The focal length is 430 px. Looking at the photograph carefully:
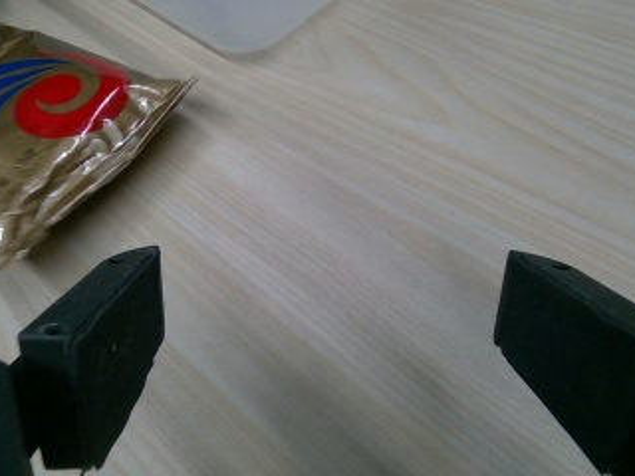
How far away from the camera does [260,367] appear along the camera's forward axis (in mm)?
130

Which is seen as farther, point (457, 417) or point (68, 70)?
point (68, 70)

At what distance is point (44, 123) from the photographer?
14.6 centimetres

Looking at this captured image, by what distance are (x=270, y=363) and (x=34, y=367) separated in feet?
0.259

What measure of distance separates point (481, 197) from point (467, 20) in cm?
9.7

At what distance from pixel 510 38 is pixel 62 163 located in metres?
0.191

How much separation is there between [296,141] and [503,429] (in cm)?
11.9

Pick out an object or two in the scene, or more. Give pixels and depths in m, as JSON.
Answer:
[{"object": "bag", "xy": [16, 119], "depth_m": 0.147}, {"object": "container", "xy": [229, 22], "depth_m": 0.201}]

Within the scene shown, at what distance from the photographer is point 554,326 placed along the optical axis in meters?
0.080

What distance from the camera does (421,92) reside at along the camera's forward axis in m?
0.182

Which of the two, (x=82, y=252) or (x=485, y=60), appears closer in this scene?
(x=82, y=252)

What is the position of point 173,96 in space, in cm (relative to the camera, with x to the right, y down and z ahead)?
(-5.5, -5.4, 16.1)

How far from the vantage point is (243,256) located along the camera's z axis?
5.80 inches

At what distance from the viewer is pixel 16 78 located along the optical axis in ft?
0.516

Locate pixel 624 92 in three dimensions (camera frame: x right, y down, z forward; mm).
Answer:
(121, -58, 179)

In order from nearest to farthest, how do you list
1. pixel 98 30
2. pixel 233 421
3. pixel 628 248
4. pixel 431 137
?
pixel 233 421
pixel 628 248
pixel 431 137
pixel 98 30

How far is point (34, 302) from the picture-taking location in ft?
0.459

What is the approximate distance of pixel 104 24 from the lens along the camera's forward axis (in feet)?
0.690
